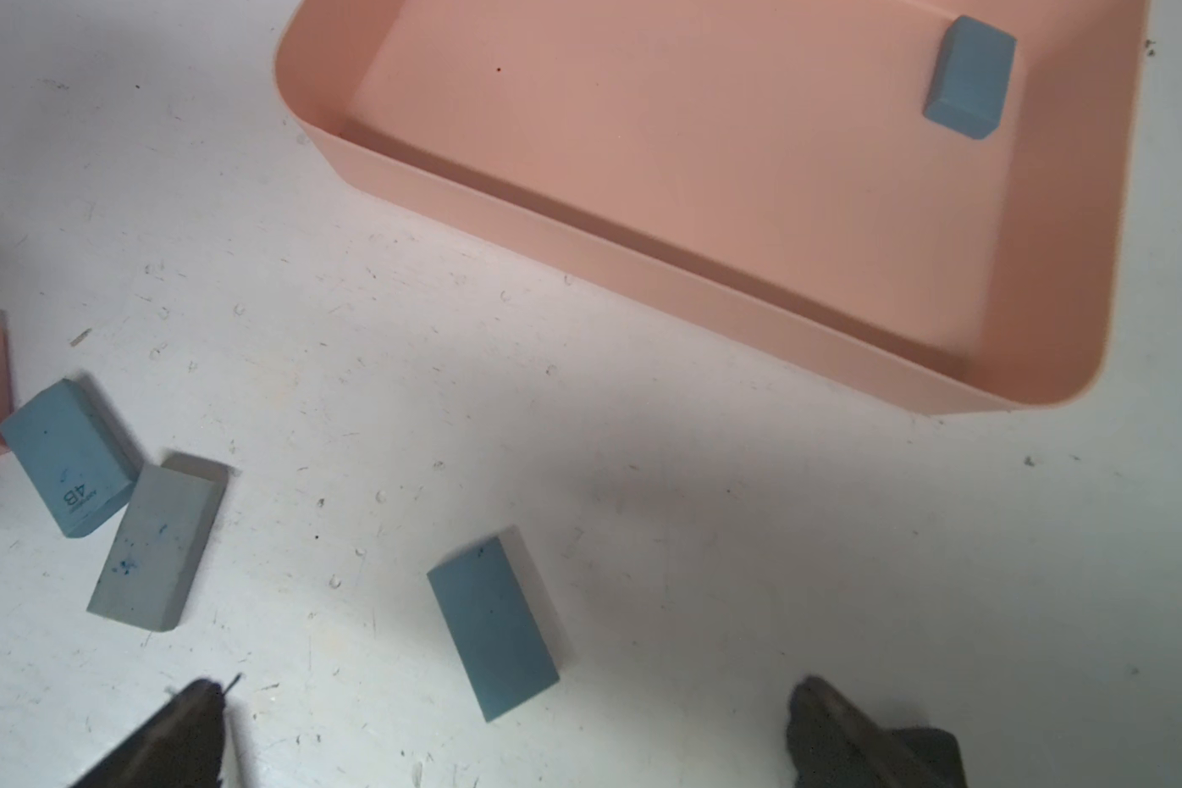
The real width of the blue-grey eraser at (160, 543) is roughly 2.7 centimeters.
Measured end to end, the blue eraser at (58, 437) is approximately 4.7 centimeters.
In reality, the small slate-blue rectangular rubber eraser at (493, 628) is 2.5 centimeters wide.
